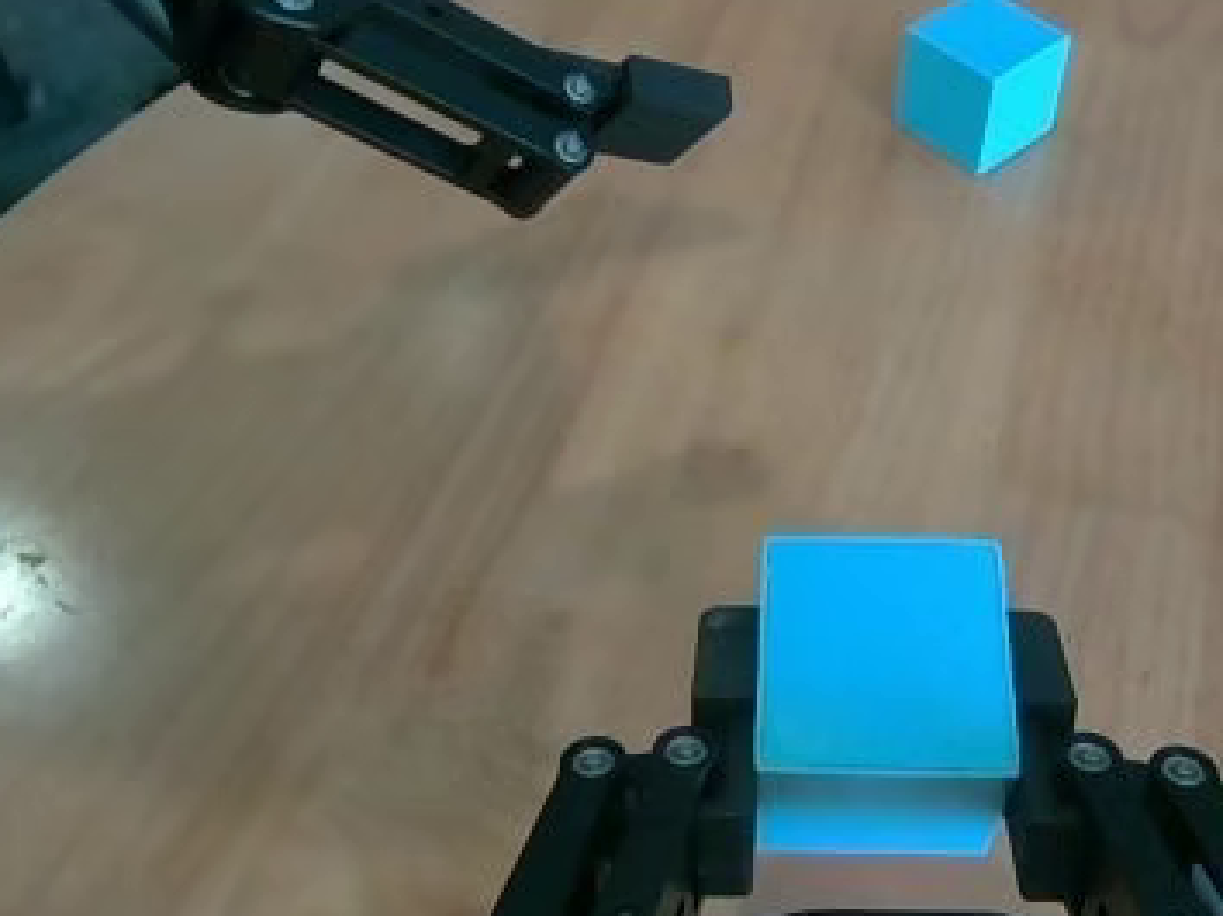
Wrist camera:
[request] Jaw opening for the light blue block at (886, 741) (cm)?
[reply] 2.9
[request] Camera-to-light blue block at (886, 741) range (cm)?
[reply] 15.1
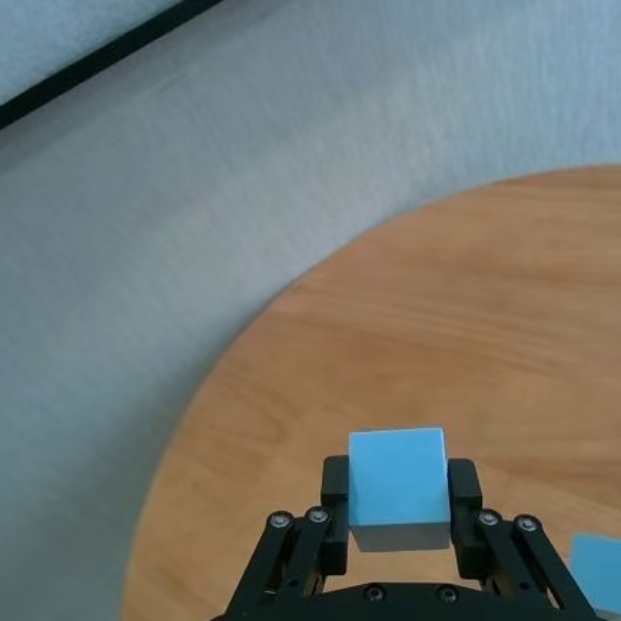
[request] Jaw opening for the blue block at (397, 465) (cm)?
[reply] 2.8
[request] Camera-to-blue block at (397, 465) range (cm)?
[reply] 16.5
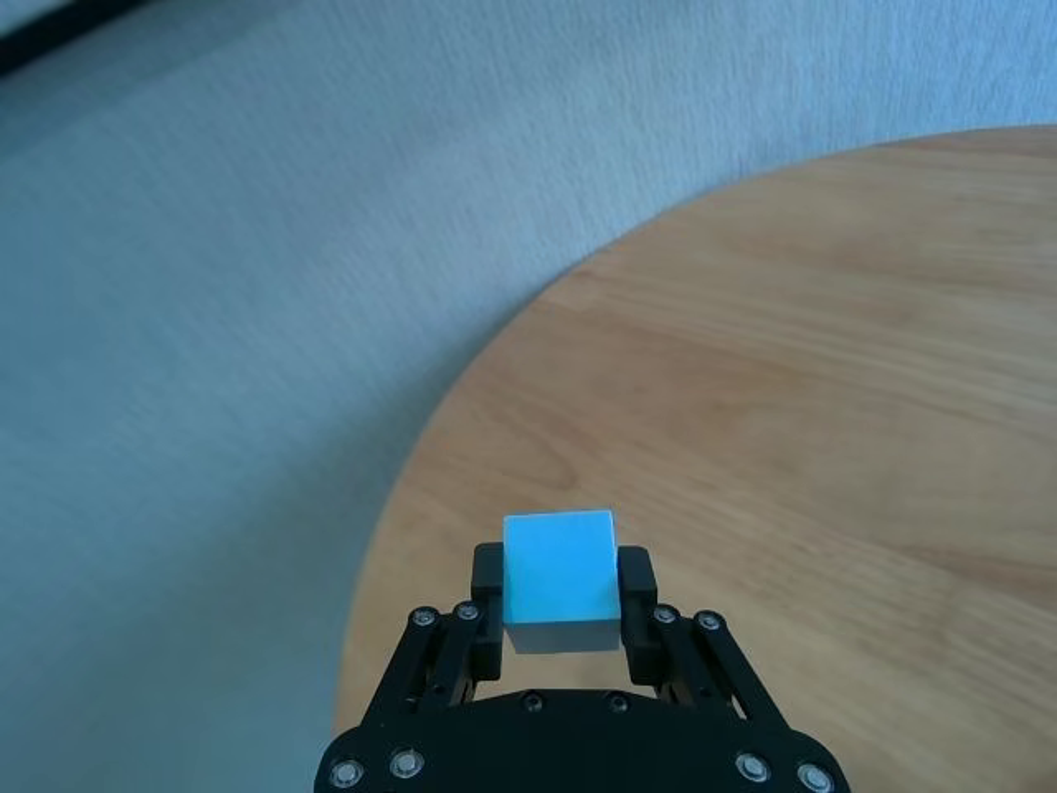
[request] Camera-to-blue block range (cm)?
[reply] 16.4
